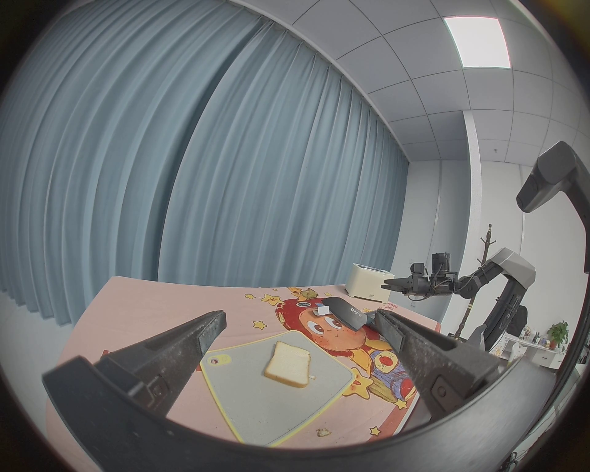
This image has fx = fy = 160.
What's the distance to the bread @ (290, 364) from the camera position (inches)? Answer in a sentence.
Answer:
The camera is 10.2 inches from the bread @ (290, 364).
Determine the distance from the bread @ (290, 364) to the surface at (401, 258). I need it in inches. Answer in a sentence.
Answer:
My estimate is 113.0 inches.
What's nearer the camera in this picture, the surface at (401, 258) or the surface at (203, 178)? Answer in a sentence.
Answer:
It's the surface at (203, 178).
Check if the surface at (366, 376) is closer to camera than the surface at (405, 182). Write 1 for yes and 0 for no.
Answer:
1
Need the closer of the surface at (337, 144) and the surface at (396, 221) to the camera. Answer in a sentence.
Answer:
The surface at (337, 144) is closest.
At what distance from the camera does the surface at (206, 260) appear (inches)? Tell me briefly.
Answer:
About 36.2 inches from the camera.
